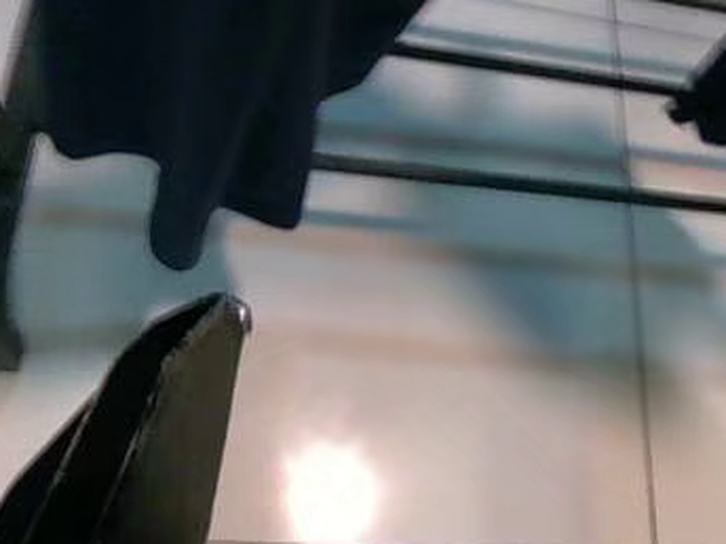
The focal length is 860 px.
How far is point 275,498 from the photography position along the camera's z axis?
2.315ft

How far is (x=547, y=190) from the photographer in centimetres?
82.0

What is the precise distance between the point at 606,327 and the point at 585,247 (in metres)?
0.078

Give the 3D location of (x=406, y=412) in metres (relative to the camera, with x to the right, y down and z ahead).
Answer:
(0.038, 0.119, 0.748)

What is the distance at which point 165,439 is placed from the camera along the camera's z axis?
0.085 m

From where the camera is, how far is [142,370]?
8.9 cm

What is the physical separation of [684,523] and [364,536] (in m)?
0.284

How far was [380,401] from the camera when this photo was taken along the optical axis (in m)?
0.747

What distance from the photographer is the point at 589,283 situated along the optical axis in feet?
2.630

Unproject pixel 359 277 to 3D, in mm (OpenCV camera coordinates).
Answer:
(-2, 4, 775)

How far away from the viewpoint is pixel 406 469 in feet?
2.404

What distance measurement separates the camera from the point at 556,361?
781 mm

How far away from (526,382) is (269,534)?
0.253 m

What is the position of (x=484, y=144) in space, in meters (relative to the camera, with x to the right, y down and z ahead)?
(0.118, -0.125, 0.827)

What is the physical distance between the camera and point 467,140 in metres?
0.827

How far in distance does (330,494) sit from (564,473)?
20.4 cm
